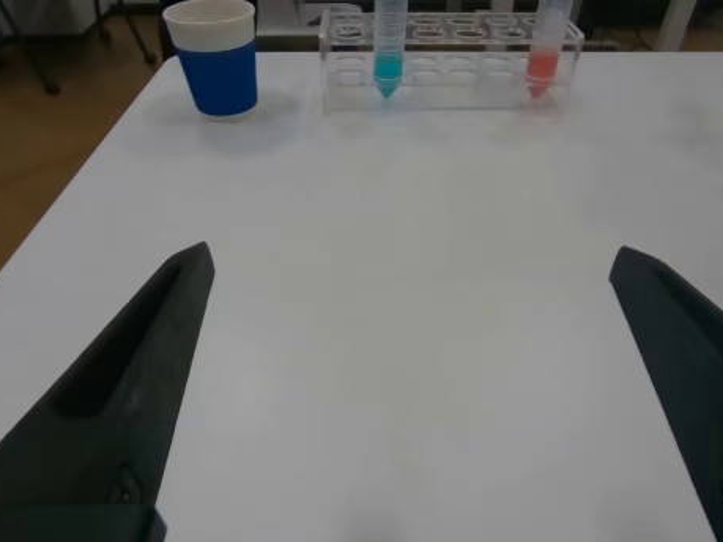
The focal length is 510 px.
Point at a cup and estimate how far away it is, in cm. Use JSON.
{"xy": [211, 24], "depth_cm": 41.1}
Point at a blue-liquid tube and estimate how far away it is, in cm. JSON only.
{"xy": [386, 63], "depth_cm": 47.2}
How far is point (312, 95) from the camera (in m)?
0.52
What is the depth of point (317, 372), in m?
0.27
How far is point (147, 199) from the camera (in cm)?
39.0
